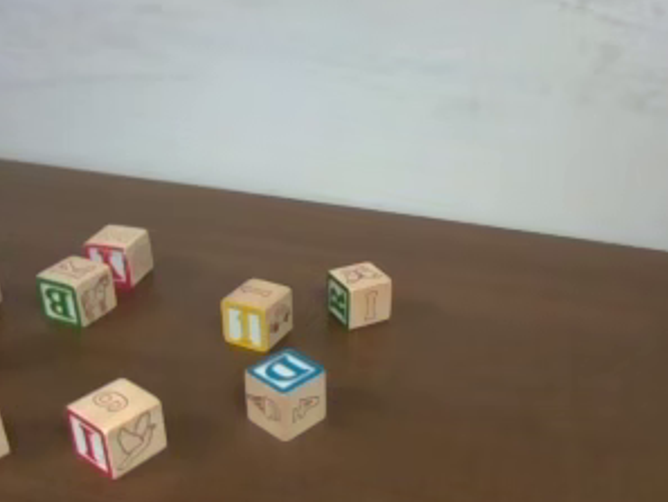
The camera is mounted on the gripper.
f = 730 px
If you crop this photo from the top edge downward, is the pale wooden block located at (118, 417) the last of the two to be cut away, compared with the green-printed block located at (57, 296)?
yes
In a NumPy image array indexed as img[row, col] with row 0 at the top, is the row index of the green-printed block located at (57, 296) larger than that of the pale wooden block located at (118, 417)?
no
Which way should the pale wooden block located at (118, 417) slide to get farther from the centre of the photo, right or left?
left
